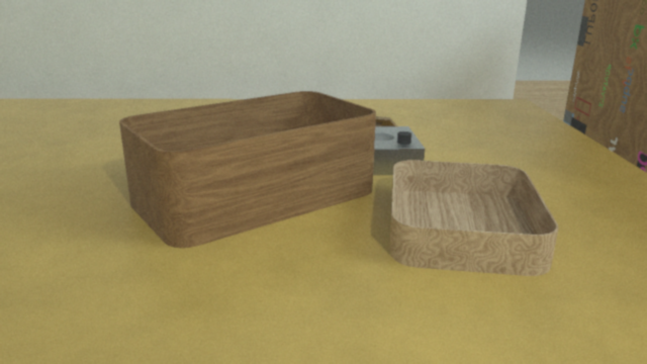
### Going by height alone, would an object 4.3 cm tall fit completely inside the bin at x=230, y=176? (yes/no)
yes

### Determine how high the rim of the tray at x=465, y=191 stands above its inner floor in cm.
3.3

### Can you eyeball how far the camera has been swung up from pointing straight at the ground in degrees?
68

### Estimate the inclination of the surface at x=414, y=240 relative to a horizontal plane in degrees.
90

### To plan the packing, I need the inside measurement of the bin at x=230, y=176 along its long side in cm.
21.4

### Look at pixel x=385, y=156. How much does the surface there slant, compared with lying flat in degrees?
90

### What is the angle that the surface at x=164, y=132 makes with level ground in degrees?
90

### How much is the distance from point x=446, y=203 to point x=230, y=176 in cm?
21.2

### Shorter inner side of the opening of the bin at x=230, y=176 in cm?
11.9

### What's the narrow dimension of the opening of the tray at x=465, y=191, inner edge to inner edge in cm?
12.2

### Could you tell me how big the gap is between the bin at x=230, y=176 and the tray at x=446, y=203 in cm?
2.2

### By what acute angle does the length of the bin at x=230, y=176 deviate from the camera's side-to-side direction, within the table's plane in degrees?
36

